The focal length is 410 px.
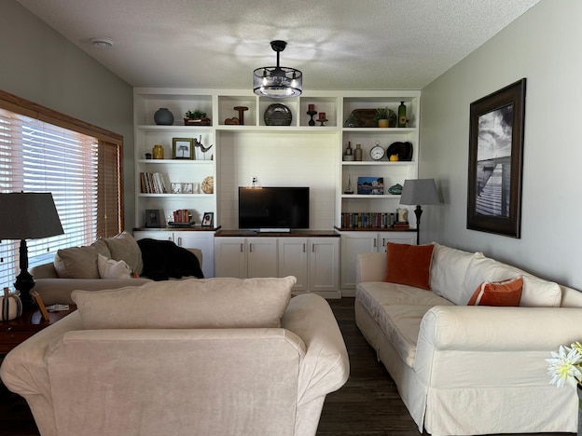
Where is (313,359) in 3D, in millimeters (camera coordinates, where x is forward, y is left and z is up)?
(1640, -91, -561)

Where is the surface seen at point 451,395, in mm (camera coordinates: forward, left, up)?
(2249, -876, -966)

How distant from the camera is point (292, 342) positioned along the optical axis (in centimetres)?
160

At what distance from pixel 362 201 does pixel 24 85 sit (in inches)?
161

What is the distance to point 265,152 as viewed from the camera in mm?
5707

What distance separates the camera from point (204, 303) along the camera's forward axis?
1.65 metres

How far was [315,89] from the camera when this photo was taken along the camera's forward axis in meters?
5.25

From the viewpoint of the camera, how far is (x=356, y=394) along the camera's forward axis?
2759 mm

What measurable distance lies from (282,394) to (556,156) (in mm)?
2341

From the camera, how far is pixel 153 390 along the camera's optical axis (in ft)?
5.27

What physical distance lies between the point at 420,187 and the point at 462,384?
2.56m

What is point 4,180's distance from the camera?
9.19 ft

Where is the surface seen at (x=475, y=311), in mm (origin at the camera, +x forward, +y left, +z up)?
(2137, -954, -485)

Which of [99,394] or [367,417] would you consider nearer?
[99,394]

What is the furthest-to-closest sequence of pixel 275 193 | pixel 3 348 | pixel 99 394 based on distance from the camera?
pixel 275 193
pixel 3 348
pixel 99 394

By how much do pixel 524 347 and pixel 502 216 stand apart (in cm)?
147

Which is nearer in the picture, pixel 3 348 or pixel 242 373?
pixel 242 373

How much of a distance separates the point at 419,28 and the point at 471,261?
1914mm

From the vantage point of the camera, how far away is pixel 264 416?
1.67 m

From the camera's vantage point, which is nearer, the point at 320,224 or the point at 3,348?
the point at 3,348

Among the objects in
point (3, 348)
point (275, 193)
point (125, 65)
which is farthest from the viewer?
point (275, 193)

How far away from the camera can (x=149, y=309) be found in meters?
1.64

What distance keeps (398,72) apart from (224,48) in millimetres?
1950
